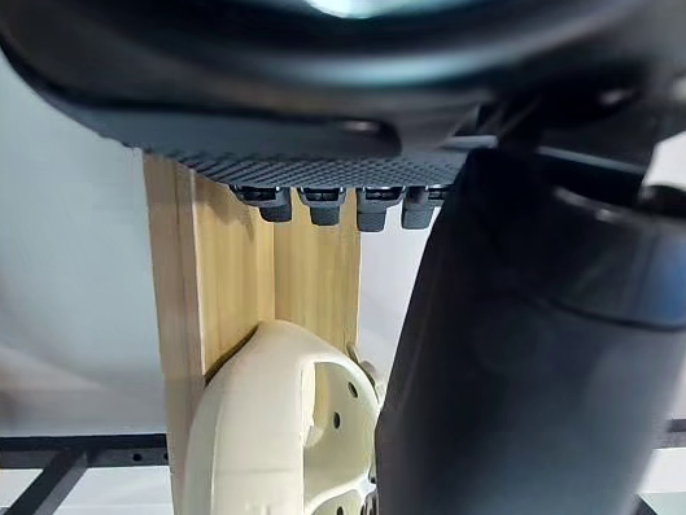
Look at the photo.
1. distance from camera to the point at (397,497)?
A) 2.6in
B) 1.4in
A
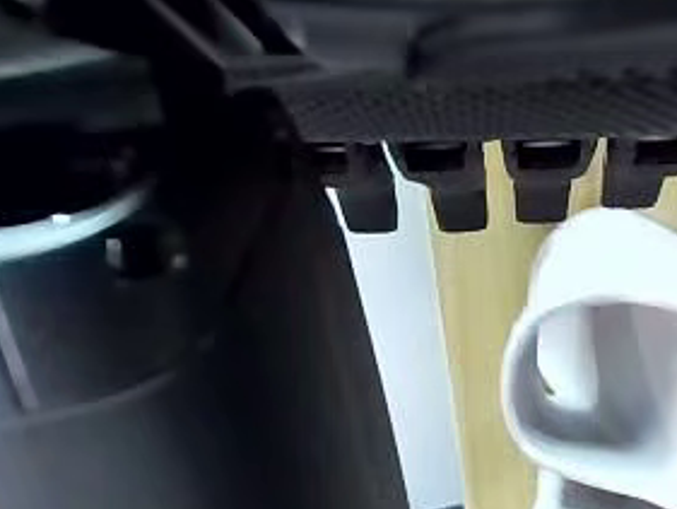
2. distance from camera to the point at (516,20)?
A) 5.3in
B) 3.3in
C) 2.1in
C
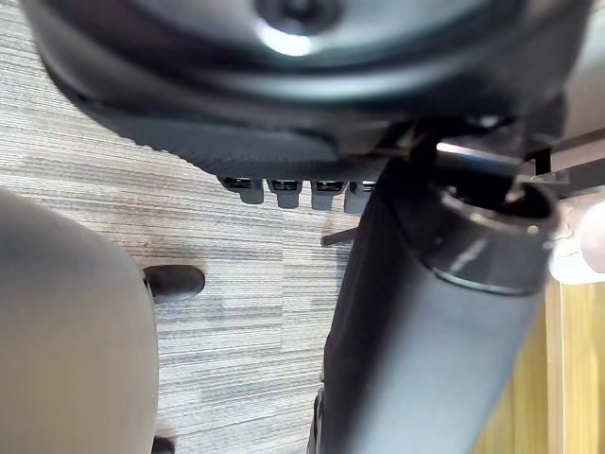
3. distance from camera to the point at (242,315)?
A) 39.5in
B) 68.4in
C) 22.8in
C
